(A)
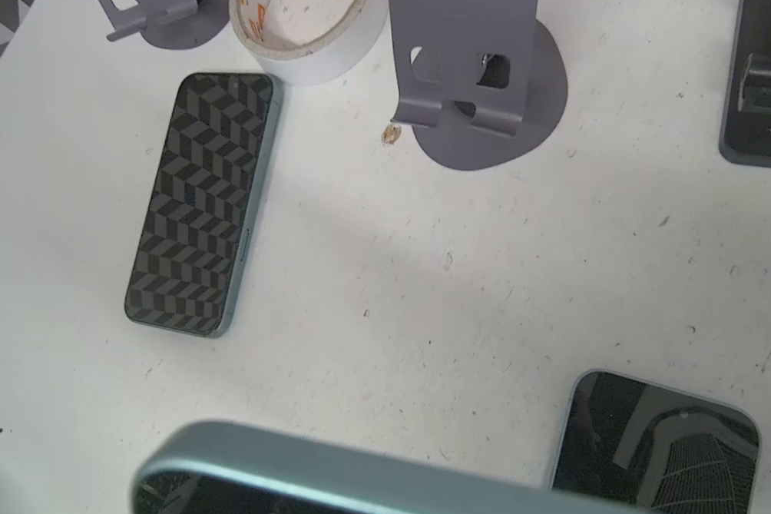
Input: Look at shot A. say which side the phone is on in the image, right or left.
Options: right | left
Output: left
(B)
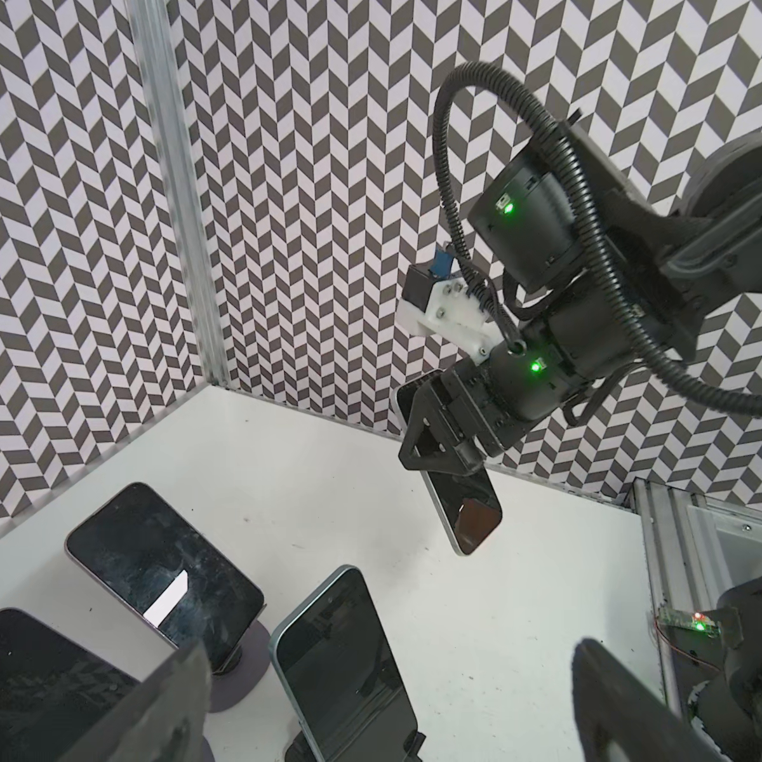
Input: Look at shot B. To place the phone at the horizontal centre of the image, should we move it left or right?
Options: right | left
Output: right
